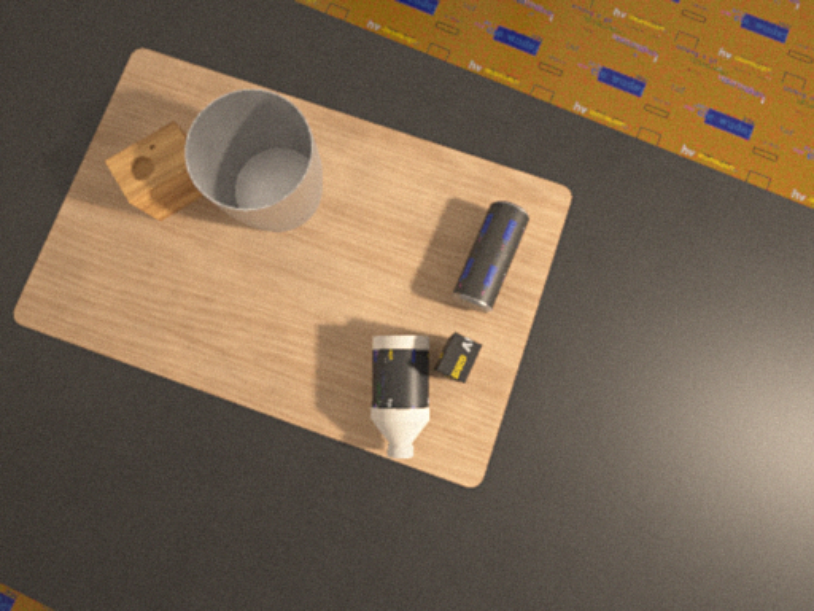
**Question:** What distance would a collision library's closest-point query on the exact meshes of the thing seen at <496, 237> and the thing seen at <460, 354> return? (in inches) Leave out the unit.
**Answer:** 1.7

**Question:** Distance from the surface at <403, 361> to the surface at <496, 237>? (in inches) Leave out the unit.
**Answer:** 7.3

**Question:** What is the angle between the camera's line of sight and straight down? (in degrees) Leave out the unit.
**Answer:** 8

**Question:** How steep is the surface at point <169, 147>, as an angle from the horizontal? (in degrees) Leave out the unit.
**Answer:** 0

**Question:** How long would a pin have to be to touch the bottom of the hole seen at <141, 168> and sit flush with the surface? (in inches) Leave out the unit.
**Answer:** 0.4

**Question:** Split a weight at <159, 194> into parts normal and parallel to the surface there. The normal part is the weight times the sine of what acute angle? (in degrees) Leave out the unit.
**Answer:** 1

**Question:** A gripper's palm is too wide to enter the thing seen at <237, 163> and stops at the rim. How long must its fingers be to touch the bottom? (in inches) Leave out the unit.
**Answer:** 4.7

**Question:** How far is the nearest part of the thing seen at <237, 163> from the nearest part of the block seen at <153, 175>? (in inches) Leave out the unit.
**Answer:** 0.3

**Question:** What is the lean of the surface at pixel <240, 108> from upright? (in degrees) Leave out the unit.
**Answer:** 1

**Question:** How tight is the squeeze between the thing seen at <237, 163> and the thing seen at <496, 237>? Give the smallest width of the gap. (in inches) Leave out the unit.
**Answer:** 7.8

